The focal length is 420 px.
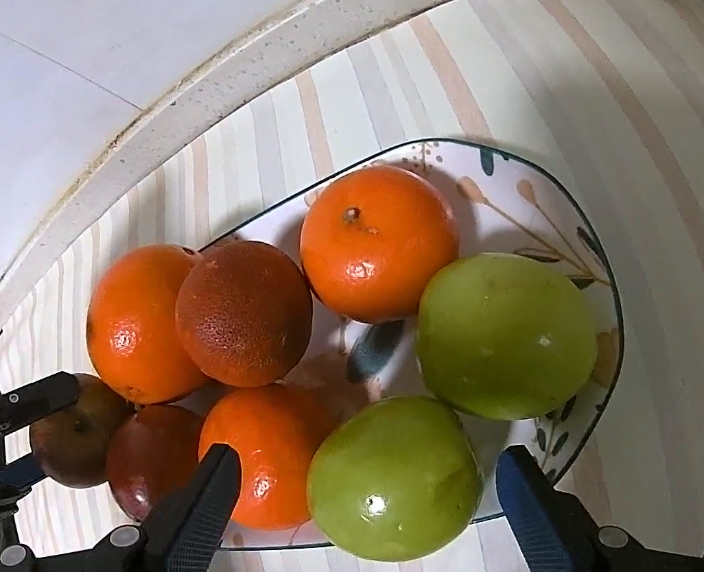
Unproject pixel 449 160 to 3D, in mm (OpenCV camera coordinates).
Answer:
(41, -54, 172)

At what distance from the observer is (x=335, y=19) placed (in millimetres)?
232

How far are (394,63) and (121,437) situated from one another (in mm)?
251

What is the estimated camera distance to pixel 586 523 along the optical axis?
0.224 feet

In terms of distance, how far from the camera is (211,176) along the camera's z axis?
0.278 metres

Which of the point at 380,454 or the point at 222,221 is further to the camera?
the point at 222,221

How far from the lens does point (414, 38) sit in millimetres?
229

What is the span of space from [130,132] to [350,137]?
0.179m

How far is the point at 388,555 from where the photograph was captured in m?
0.108

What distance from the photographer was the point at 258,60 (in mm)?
251

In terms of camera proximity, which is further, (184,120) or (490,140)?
(184,120)

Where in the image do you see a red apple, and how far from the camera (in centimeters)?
(150, 457), 16.1 centimeters

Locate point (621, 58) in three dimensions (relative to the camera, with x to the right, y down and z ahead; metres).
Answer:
(0.139, -0.127, 0.169)

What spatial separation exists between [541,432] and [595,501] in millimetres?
43

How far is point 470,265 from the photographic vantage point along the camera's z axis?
125 millimetres

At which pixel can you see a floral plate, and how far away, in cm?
[589, 257], 13.5 cm

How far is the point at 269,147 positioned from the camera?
258 mm

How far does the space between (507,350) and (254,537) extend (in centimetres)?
14.6

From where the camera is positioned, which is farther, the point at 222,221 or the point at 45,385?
the point at 222,221
